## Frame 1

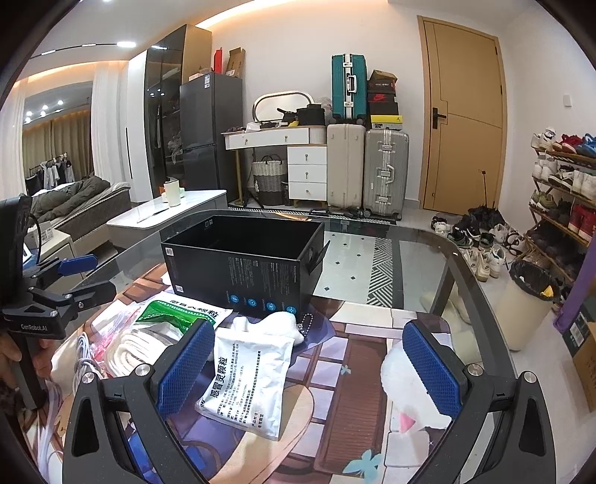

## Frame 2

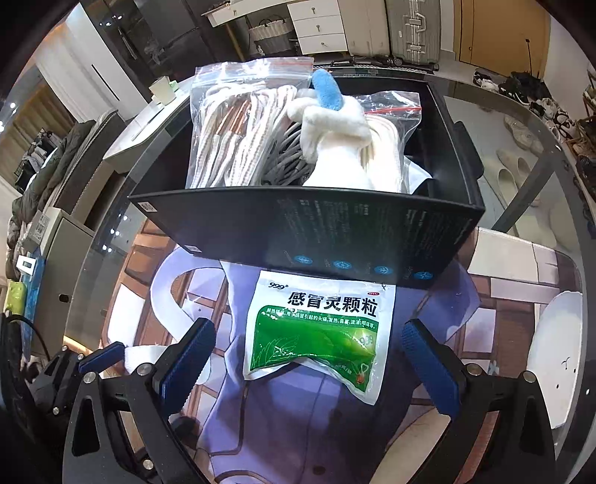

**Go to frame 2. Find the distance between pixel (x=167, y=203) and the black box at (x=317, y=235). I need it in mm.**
78

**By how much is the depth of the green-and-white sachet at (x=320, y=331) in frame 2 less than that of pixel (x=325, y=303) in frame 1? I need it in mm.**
147

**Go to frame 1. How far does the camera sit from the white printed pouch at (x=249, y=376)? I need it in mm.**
152

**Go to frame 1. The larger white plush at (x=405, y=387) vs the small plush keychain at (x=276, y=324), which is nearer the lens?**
larger white plush

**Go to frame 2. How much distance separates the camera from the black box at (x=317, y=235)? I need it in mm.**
96

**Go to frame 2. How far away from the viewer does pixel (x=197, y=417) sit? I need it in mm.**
117

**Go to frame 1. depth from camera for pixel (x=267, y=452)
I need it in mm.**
114

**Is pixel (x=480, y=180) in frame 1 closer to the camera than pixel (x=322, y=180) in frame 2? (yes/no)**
no

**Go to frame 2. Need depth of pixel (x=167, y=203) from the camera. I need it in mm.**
99

